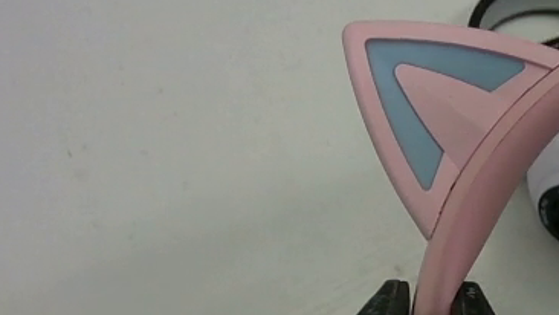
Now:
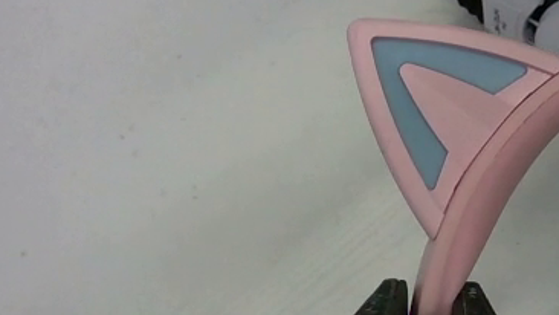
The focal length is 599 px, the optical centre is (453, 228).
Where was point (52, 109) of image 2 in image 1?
[1, 111]
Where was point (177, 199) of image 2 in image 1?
[110, 237]
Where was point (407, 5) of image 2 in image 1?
hidden
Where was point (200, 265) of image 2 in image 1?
out of view
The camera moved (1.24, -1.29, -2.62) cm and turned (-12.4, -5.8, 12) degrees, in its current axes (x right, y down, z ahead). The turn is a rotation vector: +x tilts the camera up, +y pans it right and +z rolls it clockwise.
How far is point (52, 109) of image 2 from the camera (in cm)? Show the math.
Match in image 1: (1, 111)
Lens distortion: too large to triangulate
Depth by eye ≈ 35.2 cm
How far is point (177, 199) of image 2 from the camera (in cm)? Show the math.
Match in image 1: (110, 237)
Lens distortion: small
Corrected for the turn = (110, 237) rotated by (12.4, 5.8, -12) degrees = (180, 172)
Parallax in y = 172 - 199 = -27 px
Pixels from centre = 172 - 228 = -56 px
Depth = (focal length × move down - pixels from centre × move ahead) / parallax = (599 × (-1.29) - (-56) × (-2.62)) / (-27) = (-772.71 - 146.72) / (-27) = -919.43 / (-27) = 34.1 cm
